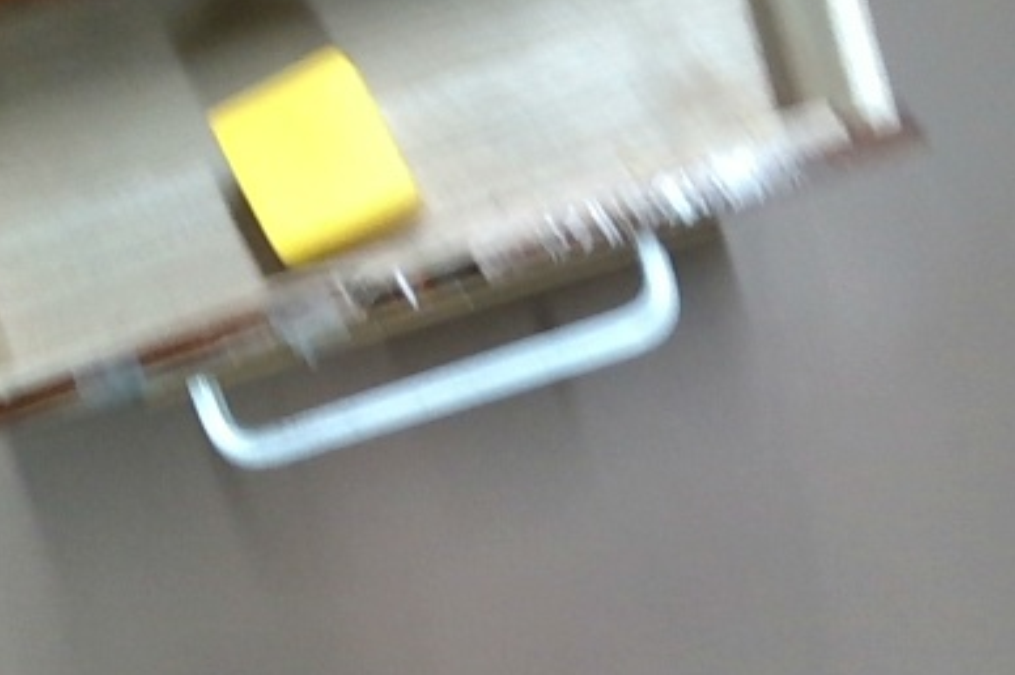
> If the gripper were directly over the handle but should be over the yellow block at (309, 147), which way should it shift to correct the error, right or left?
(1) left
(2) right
(1) left
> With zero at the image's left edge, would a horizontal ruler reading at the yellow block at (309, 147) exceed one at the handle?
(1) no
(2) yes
(1) no
